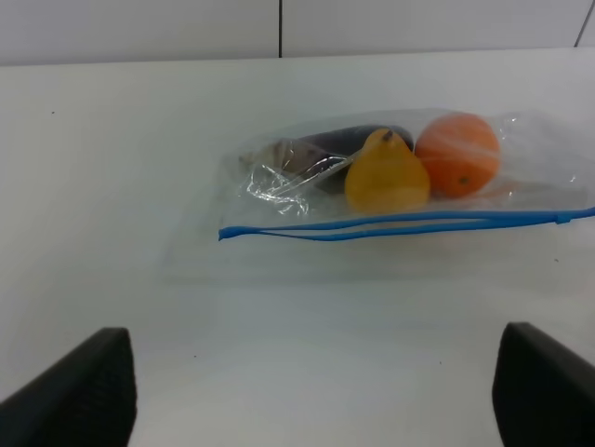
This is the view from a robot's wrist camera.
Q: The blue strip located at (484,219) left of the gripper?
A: No.
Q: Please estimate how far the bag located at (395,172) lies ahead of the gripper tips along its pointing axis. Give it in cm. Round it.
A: 35 cm.
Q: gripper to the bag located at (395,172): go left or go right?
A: Right.
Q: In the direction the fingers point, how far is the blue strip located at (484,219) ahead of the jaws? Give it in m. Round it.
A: 0.38 m.
